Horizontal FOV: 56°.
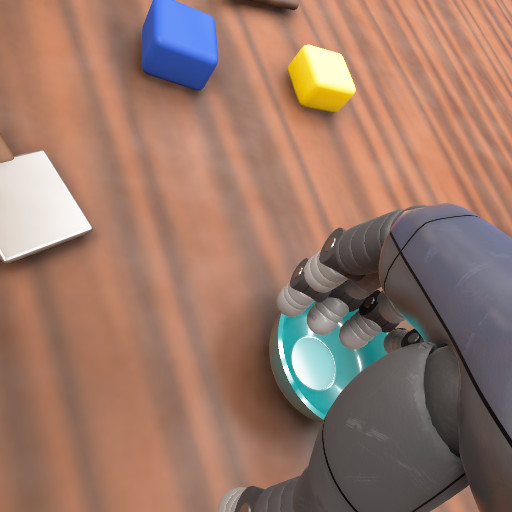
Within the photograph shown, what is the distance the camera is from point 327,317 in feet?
0.696

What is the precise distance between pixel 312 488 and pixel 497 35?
0.891 meters

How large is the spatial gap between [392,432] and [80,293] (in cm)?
20.9

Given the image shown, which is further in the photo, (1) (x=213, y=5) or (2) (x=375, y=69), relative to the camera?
(2) (x=375, y=69)

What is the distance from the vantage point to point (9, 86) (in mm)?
296

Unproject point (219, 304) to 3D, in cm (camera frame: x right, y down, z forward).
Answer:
(-2.3, 3.1, 30.3)

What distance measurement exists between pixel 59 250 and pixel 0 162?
57 mm

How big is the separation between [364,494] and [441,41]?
0.705m

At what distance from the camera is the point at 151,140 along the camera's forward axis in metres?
0.333

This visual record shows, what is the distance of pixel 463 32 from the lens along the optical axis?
0.723m

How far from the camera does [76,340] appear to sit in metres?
0.250

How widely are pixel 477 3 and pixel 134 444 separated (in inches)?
35.14

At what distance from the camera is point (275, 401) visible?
293mm

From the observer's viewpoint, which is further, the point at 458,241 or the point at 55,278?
the point at 55,278

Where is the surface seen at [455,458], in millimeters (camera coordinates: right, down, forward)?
(37, 38, 89)

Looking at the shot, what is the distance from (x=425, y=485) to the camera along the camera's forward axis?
0.093 meters

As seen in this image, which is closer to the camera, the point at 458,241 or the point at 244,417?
the point at 458,241

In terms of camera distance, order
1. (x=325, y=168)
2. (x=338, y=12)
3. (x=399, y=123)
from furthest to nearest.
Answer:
(x=338, y=12) → (x=399, y=123) → (x=325, y=168)

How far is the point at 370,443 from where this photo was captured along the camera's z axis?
9.6cm

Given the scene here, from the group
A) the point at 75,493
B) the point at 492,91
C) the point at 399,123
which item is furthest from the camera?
the point at 492,91

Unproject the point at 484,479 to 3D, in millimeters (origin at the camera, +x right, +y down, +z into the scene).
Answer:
(36, 35, 76)

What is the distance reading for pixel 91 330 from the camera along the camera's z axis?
0.840ft

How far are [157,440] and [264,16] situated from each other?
404 mm
